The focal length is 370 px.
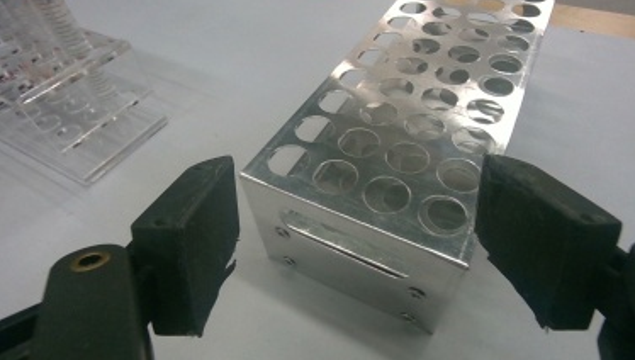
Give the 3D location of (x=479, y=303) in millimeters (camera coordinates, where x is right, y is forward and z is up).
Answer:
(86, 192, -65)

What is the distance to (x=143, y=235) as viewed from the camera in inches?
2.75

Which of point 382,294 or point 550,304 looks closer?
point 550,304

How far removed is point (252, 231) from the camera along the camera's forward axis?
0.234 metres

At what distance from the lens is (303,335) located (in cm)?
18.9

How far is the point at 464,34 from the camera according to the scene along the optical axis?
228 mm

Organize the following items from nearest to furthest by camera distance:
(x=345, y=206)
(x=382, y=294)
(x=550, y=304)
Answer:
(x=550, y=304) < (x=345, y=206) < (x=382, y=294)

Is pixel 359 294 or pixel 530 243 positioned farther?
pixel 359 294

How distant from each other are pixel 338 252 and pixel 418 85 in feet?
0.323

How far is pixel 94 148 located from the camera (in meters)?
0.292

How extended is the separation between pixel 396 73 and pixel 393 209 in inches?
3.71

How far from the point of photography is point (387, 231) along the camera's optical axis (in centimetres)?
13.9

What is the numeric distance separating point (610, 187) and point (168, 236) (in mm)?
274

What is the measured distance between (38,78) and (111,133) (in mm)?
69

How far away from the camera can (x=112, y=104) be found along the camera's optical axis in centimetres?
28.4

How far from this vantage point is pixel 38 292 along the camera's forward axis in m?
0.218

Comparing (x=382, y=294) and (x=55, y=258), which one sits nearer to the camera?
(x=382, y=294)

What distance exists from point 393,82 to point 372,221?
9.3 cm

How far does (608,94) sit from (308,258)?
0.941 ft

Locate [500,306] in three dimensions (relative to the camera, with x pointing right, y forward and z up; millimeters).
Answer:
(96, 190, -67)

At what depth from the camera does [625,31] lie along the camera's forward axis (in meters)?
0.386

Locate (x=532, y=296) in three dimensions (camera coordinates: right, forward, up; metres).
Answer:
(0.047, 0.079, -0.026)

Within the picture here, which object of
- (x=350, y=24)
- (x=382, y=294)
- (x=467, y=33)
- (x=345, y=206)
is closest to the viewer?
(x=345, y=206)
